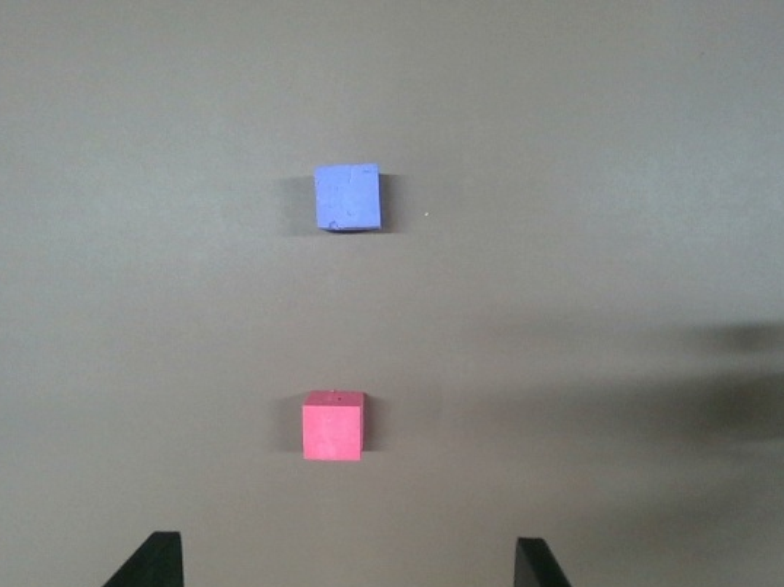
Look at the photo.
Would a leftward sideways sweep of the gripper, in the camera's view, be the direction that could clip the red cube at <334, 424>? Yes.
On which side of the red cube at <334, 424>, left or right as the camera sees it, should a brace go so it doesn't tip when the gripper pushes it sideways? Left.
